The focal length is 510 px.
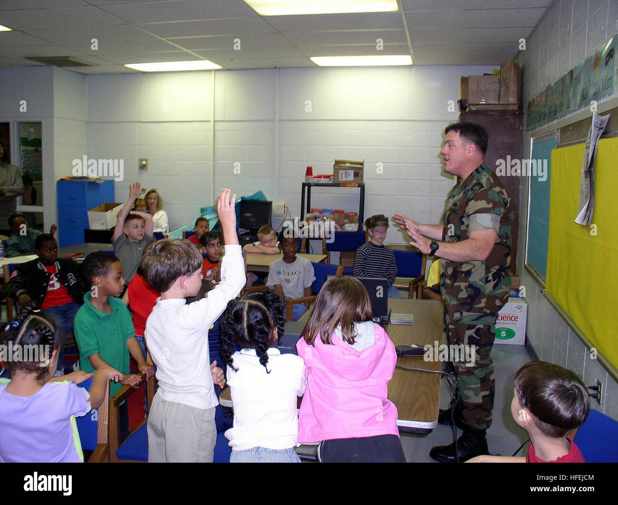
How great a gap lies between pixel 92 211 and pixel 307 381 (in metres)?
6.78

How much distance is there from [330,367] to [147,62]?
6.77 metres

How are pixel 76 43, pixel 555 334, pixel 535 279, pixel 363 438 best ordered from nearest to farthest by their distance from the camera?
1. pixel 363 438
2. pixel 555 334
3. pixel 535 279
4. pixel 76 43

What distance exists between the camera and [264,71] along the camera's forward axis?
7543mm

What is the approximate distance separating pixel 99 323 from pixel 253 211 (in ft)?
16.2

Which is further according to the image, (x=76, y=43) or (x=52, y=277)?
(x=76, y=43)

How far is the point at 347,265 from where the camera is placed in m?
6.75

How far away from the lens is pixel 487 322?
258 centimetres

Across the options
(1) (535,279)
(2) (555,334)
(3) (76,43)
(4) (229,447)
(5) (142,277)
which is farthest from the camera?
(3) (76,43)

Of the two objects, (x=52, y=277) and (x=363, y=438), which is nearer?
(x=363, y=438)

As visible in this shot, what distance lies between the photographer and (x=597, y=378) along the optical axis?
2.59 m

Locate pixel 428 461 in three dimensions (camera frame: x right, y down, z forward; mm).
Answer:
(641, 1128, 2740)

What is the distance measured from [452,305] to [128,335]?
1681 mm

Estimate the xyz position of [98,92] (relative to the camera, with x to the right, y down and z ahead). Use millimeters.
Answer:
(-3401, -2594, 8227)

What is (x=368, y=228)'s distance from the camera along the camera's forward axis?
4426 mm

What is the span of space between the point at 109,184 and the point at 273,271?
5121mm

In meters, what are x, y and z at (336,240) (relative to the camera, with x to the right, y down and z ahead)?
(0.37, -0.15, 6.68)

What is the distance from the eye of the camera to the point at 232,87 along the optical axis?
7.68 metres

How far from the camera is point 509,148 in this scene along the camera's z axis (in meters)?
5.36

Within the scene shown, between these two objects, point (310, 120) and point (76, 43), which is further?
point (310, 120)

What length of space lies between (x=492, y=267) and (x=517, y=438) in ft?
3.93

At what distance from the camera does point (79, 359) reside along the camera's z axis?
2.64m

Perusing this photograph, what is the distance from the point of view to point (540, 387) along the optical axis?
146 cm
